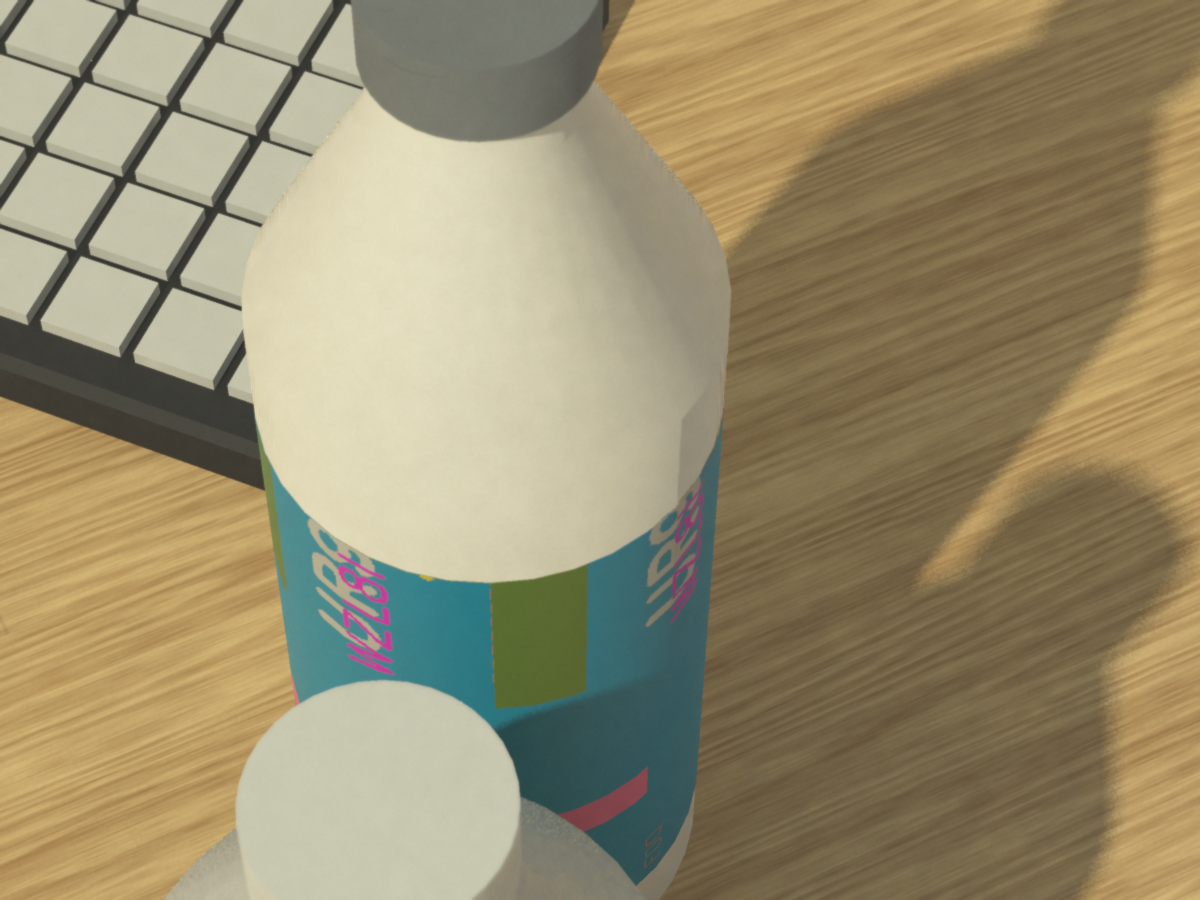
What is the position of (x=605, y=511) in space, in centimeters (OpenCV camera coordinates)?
(0.1, 0.8, 41.5)

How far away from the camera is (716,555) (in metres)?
0.57

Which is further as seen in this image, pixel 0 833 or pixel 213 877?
pixel 0 833

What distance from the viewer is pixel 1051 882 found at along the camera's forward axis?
534 mm

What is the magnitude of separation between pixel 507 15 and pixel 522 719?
0.406 feet

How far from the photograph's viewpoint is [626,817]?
0.49 m

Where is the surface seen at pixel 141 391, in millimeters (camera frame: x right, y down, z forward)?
(-83, -11, 572)

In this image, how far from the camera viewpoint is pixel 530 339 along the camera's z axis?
0.39m

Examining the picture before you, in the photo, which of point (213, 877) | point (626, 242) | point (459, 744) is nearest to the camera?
point (459, 744)

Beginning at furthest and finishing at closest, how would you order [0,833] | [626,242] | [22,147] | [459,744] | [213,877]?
[22,147]
[0,833]
[626,242]
[213,877]
[459,744]

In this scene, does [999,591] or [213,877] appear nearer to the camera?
[213,877]

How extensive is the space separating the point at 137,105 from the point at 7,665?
0.12 metres

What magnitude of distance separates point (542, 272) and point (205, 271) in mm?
205

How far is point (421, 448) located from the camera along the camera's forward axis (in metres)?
0.40

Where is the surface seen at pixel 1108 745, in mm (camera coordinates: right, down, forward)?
(89, 51, 549)

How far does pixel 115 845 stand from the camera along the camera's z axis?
0.54 meters

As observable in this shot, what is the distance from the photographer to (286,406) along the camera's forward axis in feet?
1.35

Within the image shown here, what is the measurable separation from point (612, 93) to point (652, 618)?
20.7cm

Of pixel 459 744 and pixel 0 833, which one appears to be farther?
pixel 0 833

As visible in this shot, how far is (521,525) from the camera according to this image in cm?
41.1

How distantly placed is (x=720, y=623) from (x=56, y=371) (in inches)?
5.09

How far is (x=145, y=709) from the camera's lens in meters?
0.55

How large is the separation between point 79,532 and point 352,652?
13.6cm
